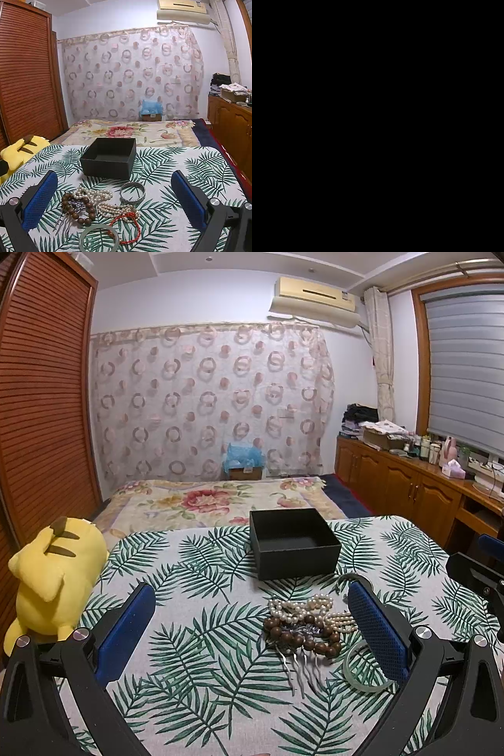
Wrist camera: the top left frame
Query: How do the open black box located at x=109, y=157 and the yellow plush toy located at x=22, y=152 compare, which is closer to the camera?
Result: That's the open black box.
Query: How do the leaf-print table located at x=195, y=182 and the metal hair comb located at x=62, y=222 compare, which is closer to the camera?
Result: That's the metal hair comb.
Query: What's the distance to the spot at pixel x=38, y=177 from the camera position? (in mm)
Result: The depth is 342 mm.
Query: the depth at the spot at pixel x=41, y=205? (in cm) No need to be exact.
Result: The spot at pixel x=41, y=205 sits about 7 cm away.
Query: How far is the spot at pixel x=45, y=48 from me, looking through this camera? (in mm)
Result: Somewhere near 1090 mm.
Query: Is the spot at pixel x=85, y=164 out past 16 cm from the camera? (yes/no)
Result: Yes.
